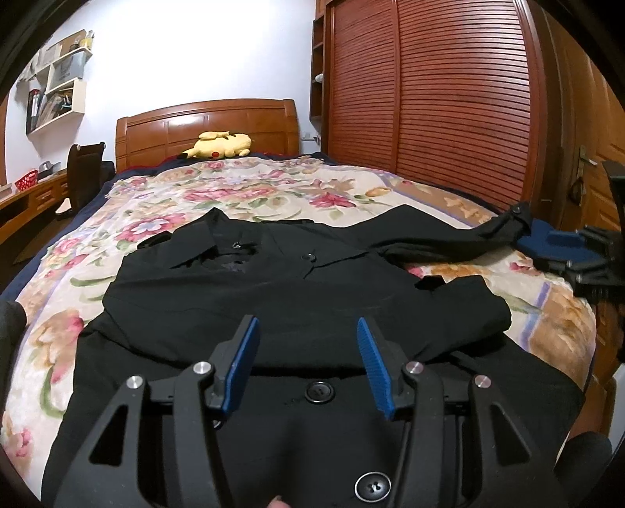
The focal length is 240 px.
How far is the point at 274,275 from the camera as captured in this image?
1.134ft

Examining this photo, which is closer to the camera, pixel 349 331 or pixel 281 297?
pixel 349 331

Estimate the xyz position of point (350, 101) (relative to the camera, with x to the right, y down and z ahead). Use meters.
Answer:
(0.256, -1.021, 1.291)

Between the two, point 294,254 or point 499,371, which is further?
point 294,254

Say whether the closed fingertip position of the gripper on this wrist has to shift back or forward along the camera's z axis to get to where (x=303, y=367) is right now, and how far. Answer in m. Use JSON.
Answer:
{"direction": "forward", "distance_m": 0.061}

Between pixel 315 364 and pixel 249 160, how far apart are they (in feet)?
4.897

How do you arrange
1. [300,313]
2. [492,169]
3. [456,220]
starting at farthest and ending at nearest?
[492,169] → [456,220] → [300,313]

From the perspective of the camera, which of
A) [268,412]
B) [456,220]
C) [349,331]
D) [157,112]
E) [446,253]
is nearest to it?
[268,412]

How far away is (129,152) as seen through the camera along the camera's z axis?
1.272 meters

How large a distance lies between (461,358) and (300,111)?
2.179 metres

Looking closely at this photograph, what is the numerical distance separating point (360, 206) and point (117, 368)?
658 mm

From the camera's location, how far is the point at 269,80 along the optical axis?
5.194ft

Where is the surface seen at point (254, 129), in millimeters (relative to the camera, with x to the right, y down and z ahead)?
(-436, -1017, 1651)

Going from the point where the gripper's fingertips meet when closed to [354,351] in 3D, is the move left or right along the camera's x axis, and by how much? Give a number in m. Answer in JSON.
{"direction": "right", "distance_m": 0.040}

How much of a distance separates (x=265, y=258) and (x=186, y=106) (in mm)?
1765

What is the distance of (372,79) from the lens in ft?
3.441

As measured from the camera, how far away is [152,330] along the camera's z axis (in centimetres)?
21.2

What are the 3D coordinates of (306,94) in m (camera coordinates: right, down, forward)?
(-0.037, -1.467, 1.772)

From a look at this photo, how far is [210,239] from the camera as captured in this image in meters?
0.400

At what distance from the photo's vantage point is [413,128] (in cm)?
92.4

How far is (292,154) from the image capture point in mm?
1856

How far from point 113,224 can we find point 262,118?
150.3 centimetres

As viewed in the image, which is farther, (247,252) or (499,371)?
(247,252)

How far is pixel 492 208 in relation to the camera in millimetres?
633

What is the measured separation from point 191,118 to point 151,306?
1768 millimetres

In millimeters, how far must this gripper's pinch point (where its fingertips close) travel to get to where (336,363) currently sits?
86

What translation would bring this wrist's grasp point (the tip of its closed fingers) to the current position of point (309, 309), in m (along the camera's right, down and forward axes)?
(0.000, 0.024, 0.148)
